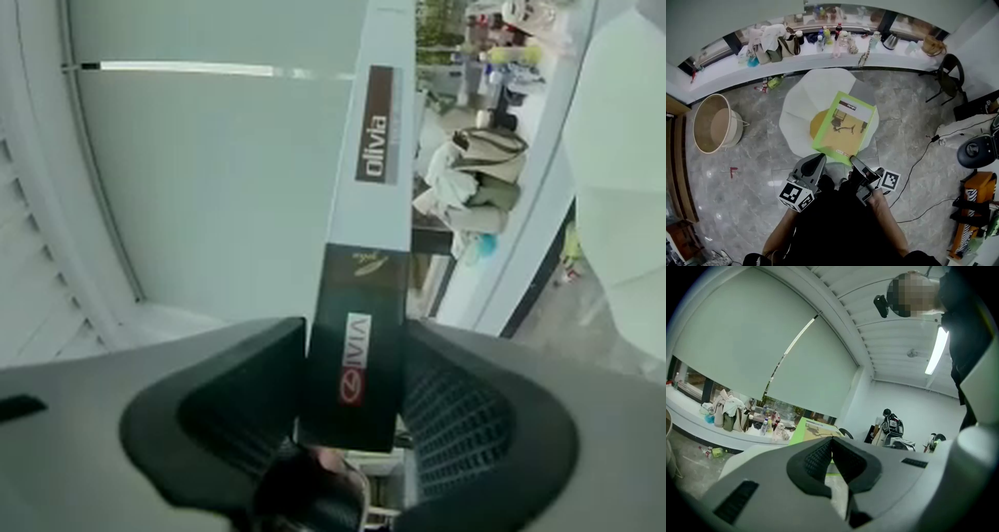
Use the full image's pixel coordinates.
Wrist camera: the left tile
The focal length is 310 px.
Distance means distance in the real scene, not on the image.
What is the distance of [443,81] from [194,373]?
166.4 centimetres

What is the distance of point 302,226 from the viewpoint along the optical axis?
1.577 meters

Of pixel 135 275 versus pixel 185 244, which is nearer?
pixel 185 244

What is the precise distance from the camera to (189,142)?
1.341 metres

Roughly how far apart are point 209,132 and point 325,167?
56.4cm

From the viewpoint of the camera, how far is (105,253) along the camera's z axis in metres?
1.923

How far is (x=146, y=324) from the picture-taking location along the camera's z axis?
2.297 m

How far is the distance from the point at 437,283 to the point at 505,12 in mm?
1515

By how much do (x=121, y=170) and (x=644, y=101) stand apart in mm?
2215

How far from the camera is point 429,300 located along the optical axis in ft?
6.744

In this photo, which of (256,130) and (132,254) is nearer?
(256,130)

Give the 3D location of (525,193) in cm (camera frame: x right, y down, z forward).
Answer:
(75.0, -24.8, 105.1)

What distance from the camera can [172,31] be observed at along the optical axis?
0.982 meters

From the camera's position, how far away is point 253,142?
4.237 ft

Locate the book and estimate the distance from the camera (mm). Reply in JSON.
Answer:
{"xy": [365, 248], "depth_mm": 115}

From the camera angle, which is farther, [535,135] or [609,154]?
[535,135]

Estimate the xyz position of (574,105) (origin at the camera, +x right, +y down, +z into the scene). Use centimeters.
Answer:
(63.6, -38.0, 59.0)

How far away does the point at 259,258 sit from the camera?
1794mm
